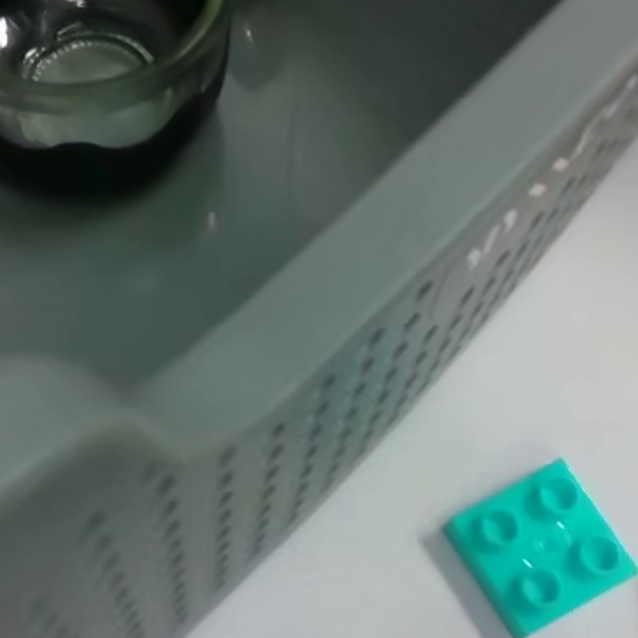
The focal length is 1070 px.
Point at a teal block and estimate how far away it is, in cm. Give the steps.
Location: (536, 547)
Edge pixels: (479, 585), (598, 513)
Span in pixels = sqrt((598 - 479)^2 + (585 - 513)^2) = 139 px
Physical span: about 3.2 cm
Depth = focal length * physical span / span in pixels = 1070 * 3.2 / 139 = 24.6 cm
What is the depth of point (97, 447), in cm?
7.2
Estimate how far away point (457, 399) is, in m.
0.27
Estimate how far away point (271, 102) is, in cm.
29.8
